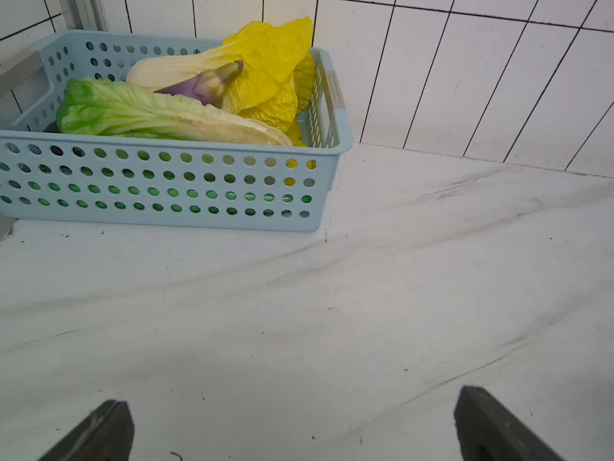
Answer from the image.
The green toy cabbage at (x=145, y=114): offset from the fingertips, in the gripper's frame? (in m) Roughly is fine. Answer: Go 0.09 metres left, 0.05 metres up and 0.18 metres forward.
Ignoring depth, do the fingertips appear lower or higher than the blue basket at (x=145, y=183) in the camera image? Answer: In the camera image, the fingertips appear lower than the blue basket at (x=145, y=183).
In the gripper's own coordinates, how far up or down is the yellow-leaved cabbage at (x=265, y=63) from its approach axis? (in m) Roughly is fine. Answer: Move 0.07 metres up.
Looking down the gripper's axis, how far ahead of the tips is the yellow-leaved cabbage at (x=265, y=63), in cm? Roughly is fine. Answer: 30 centimetres from the fingertips.
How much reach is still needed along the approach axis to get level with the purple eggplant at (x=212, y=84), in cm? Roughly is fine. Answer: 26 centimetres.
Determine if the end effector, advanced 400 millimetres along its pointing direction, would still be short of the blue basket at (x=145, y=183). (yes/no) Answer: no
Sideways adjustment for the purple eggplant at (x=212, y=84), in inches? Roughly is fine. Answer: 2 inches left, roughly.
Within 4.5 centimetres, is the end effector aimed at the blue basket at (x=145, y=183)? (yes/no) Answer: no
